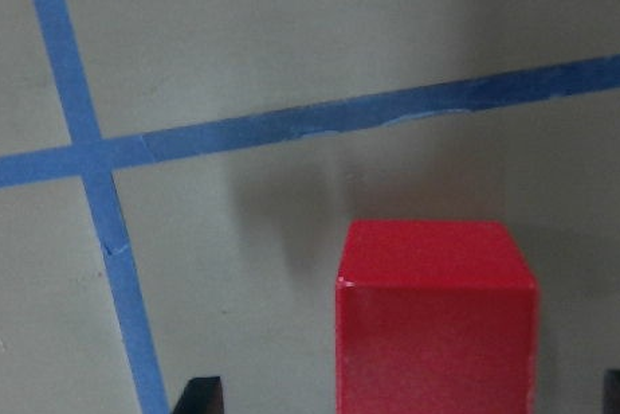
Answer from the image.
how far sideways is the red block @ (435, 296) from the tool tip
0.5 centimetres to the right

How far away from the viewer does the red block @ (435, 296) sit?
14.7 centimetres

